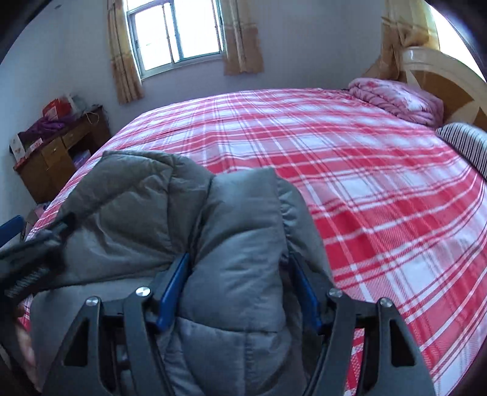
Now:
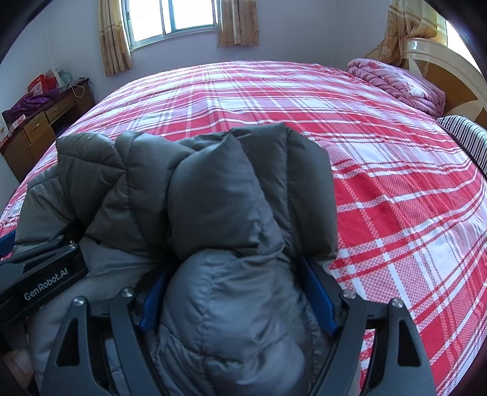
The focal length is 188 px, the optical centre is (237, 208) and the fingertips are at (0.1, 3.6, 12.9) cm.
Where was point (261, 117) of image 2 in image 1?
[265, 162]
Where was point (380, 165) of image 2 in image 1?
[365, 198]
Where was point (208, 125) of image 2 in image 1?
[221, 172]
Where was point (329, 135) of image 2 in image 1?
[322, 176]
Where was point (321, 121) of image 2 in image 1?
[316, 162]
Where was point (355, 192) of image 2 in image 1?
[338, 228]
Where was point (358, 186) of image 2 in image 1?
[340, 222]
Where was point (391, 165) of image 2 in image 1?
[376, 197]
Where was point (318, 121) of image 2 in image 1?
[314, 162]
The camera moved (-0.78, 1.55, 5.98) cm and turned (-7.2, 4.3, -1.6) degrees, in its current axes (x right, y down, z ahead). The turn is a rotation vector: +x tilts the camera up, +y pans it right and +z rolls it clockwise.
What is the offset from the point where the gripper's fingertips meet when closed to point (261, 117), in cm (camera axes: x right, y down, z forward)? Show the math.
In image 1: (265, 162)
Lens distortion: too large to triangulate
Estimated depth ≈ 25.6 cm
Right of the camera ≈ 3.5 cm
Down from the camera ≈ -13.6 cm
Offset = (right, down, depth) - fingertips = (3.5, -13.6, 25.6) - (0.1, 3.6, 12.9) = (3.4, -17.2, 12.7) cm
Between the fingers? no
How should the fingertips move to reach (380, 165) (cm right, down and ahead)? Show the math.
In image 1: (365, 198)
Lens distortion: too large to triangulate
Estimated depth ≈ 18.1 cm
Right of the camera ≈ 18.0 cm
Down from the camera ≈ -5.5 cm
Offset = (right, down, depth) - fingertips = (18.0, -5.5, 18.1) - (0.1, 3.6, 12.9) = (17.9, -9.1, 5.2) cm
Between the fingers? no
